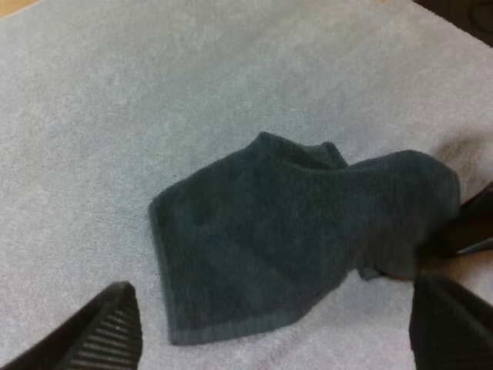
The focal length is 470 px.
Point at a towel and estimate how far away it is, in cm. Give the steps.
Position in the image: (293, 240)
Endpoints: (156, 253), (459, 193)
Size in the image = √((459 − 156)² + (253 − 193)²) = 309 px
Actual size ≈ 27.4 cm
Distance from the camera = focal length × actual size / size in the image = 470 × 27.4 / 309 = 41.7 cm
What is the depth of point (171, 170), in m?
0.470
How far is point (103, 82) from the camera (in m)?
0.527
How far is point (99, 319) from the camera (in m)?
0.083
